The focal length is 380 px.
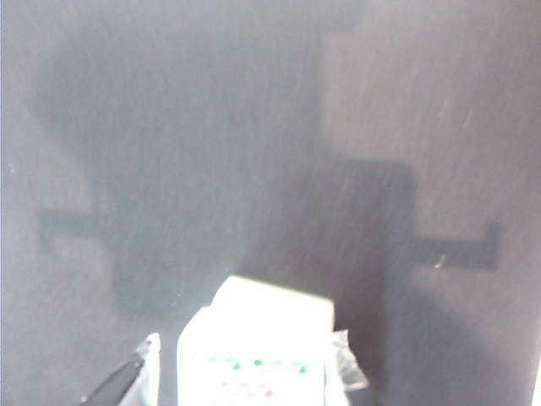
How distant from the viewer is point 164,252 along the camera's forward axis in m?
0.164

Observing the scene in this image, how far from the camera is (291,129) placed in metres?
0.151

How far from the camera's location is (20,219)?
17.0 centimetres

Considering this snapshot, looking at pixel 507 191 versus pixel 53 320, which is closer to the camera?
pixel 507 191

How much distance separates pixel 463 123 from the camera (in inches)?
5.61

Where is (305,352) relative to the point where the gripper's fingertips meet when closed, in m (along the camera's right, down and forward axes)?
(0.018, 0.006, 0.019)

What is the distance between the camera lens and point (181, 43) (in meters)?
0.152

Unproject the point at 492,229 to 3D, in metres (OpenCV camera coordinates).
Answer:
(0.081, 0.010, 0.146)

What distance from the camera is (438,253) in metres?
0.150

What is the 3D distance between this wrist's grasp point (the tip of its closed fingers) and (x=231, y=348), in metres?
0.024

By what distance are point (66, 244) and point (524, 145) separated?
0.621 feet

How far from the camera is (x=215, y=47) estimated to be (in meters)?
0.151

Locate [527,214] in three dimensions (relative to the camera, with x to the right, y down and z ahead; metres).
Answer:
(0.094, 0.004, 0.144)

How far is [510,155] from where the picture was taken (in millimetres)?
142

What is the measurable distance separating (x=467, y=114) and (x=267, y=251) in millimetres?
92

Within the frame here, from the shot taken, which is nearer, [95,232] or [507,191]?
[507,191]

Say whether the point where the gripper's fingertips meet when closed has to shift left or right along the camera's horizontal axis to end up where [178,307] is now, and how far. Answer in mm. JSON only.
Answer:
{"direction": "left", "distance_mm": 33}

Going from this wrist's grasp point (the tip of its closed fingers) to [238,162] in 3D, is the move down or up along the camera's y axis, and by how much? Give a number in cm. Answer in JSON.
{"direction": "up", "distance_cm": 5.5}

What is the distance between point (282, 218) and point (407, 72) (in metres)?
0.073

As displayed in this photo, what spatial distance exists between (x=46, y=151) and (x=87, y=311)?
0.236 ft

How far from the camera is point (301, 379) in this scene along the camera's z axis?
0.115 meters

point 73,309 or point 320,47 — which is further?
point 73,309

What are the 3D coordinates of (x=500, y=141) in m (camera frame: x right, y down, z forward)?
(0.082, -0.023, 0.142)

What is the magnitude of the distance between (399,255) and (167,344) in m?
0.106
